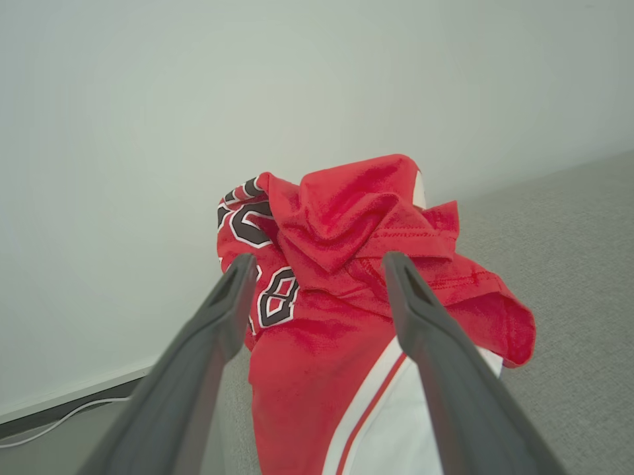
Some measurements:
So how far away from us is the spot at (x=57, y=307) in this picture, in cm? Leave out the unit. 48.8
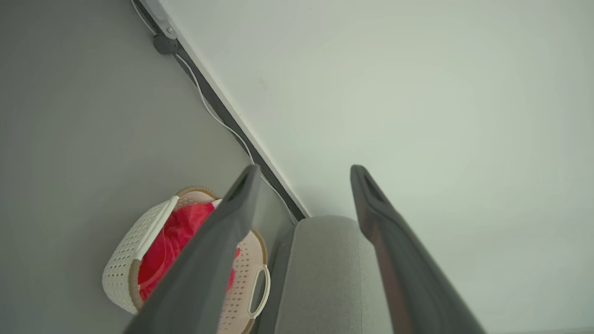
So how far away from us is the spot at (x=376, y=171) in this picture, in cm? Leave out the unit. 74.7
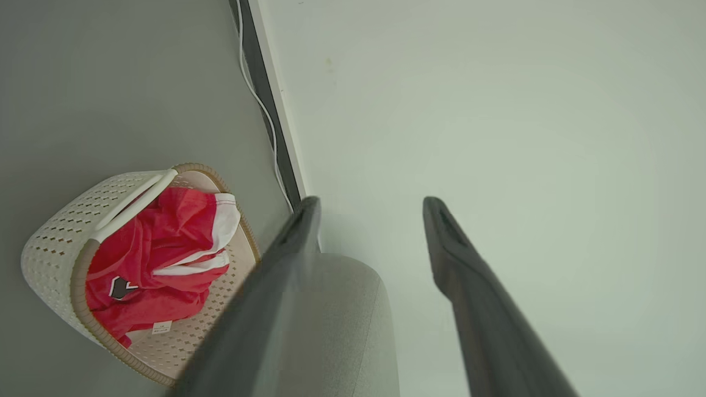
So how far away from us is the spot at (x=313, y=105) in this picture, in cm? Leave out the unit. 66.6
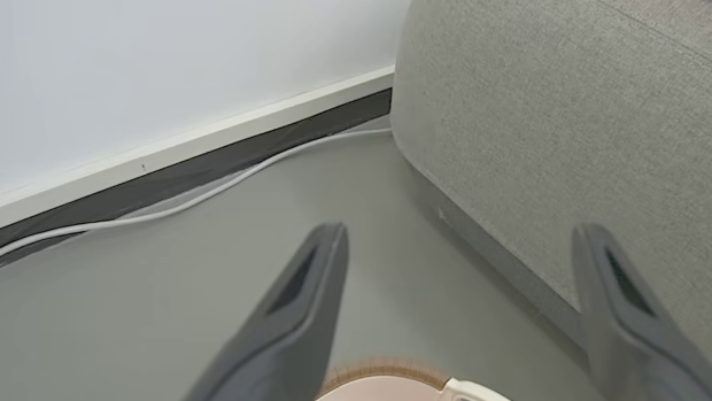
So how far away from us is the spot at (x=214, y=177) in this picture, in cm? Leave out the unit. 60.1
